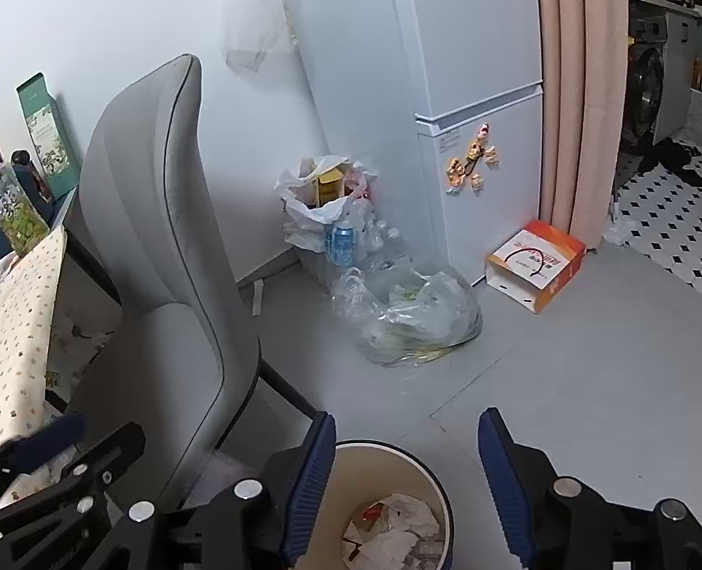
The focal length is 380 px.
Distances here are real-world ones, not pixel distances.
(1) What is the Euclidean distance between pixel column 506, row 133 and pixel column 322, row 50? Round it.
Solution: 54 cm
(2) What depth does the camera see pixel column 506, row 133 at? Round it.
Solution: 87 cm
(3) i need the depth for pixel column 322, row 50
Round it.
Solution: 88 cm
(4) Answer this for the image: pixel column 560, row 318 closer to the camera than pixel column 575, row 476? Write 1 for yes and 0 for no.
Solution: 0
